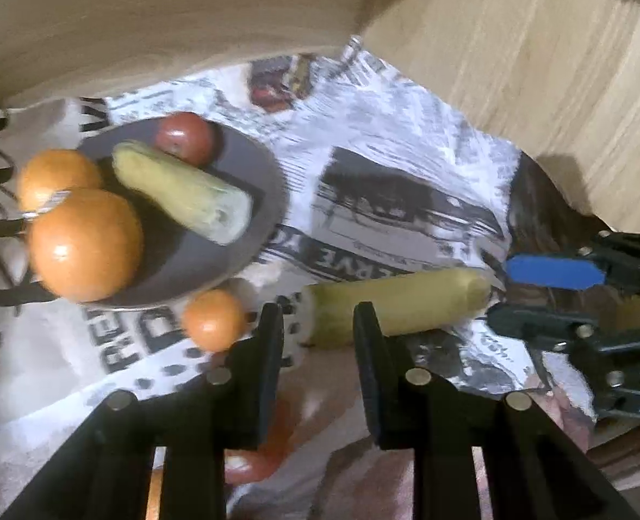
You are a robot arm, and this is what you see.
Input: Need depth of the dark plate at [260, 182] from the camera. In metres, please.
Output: 0.238 m
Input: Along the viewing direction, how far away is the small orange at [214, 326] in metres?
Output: 0.158 m
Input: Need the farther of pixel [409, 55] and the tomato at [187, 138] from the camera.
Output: pixel [409, 55]
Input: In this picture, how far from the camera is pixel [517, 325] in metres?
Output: 0.131 m
